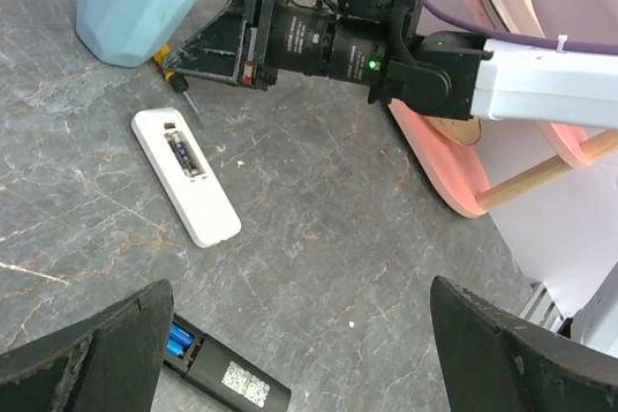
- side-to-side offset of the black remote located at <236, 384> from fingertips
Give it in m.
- Left by 0.05 m
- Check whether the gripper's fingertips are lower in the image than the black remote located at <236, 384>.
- No
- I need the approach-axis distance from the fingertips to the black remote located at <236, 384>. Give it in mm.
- 52 mm
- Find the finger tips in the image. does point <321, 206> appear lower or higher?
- Higher
